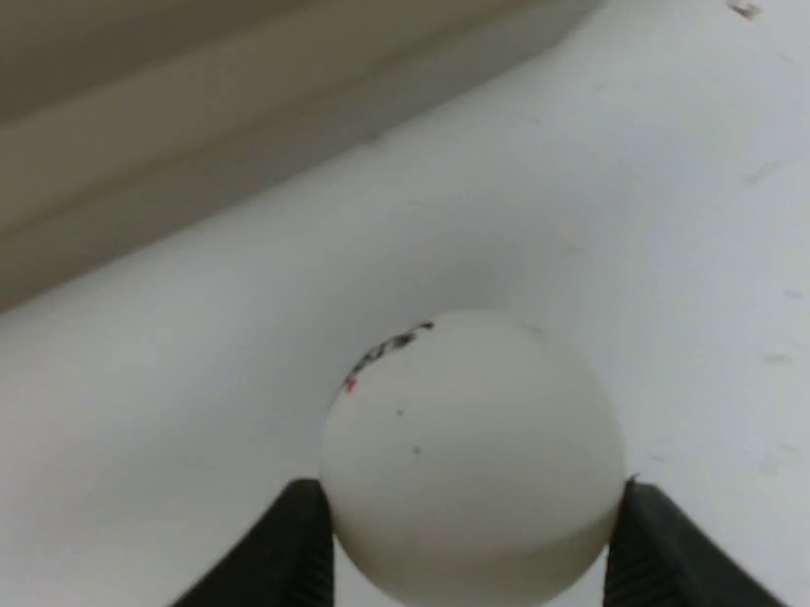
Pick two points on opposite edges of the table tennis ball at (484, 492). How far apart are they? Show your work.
Actual size: about 4.5 cm
Edge pixels: (405, 334), (540, 603)
Apparent size = sqrt((540 - 405)^2 + (603 - 334)^2) = 301 px
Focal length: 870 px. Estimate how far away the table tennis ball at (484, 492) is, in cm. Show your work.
Depth = focal length * actual size / apparent size = 870 * 4.5 / 301 = 13.0 cm
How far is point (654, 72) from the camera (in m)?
0.274
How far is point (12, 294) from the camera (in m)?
0.175
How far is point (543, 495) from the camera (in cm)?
12.3
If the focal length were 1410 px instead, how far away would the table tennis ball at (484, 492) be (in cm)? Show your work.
Depth = focal length * actual size / apparent size = 1410 * 4.5 / 301 = 21.1 cm
